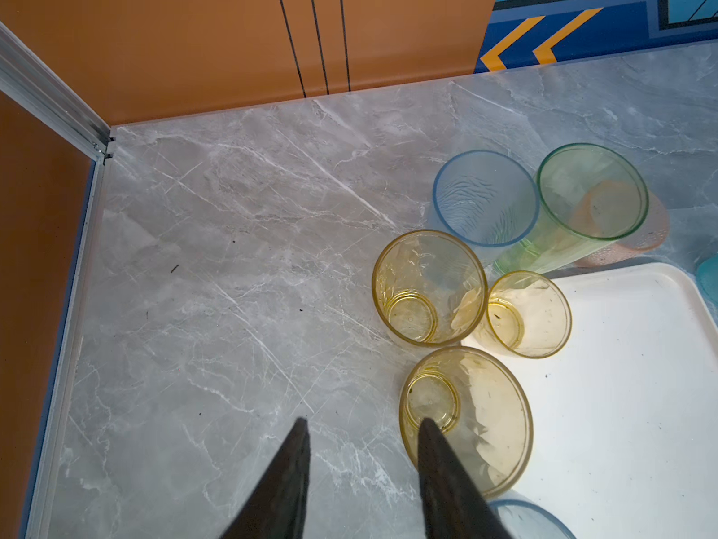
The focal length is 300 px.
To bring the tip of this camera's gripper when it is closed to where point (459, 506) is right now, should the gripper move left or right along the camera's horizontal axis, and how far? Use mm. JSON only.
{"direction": "right", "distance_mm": 20}

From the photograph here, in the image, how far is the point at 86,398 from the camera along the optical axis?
0.348 m

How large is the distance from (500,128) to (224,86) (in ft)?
1.360

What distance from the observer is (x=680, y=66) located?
1.437 ft

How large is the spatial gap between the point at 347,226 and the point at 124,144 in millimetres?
362

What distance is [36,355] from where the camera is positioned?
0.383 m

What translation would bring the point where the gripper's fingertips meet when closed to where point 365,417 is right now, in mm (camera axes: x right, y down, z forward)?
(6, 97, 228)

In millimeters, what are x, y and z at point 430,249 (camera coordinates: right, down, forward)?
(58, -16, 245)

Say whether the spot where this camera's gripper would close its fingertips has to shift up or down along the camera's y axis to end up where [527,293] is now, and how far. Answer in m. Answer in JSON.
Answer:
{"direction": "up", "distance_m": 0.027}

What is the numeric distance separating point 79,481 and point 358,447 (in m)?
0.292

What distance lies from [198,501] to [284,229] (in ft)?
0.942

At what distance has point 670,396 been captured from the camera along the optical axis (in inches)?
12.11

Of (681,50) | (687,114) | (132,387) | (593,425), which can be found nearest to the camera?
(593,425)

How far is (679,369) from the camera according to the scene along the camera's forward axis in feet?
1.031

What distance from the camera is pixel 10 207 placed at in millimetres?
374

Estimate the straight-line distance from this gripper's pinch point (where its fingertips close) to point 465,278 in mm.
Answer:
173

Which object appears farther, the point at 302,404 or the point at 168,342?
the point at 168,342

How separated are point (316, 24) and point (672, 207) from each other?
1.666ft

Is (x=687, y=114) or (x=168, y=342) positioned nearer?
(x=168, y=342)

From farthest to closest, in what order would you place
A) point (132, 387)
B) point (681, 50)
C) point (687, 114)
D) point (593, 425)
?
point (681, 50), point (687, 114), point (132, 387), point (593, 425)

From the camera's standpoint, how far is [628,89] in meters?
0.431

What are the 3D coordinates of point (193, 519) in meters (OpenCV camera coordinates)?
(-0.164, 0.231, 0.306)

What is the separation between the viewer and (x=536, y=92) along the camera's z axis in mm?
440

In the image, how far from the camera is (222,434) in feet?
1.075

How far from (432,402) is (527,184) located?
8.63 inches

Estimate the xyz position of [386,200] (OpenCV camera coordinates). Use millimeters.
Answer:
(36, -87, 401)

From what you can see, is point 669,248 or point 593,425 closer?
point 593,425
